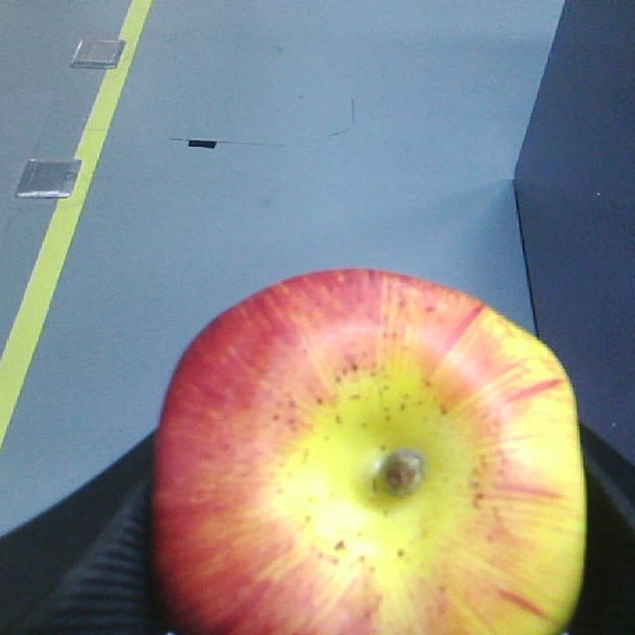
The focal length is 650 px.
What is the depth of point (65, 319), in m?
1.243
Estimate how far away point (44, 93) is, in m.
1.611
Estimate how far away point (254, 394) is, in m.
0.097
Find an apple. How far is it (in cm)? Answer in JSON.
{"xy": [369, 459], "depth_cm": 9.7}
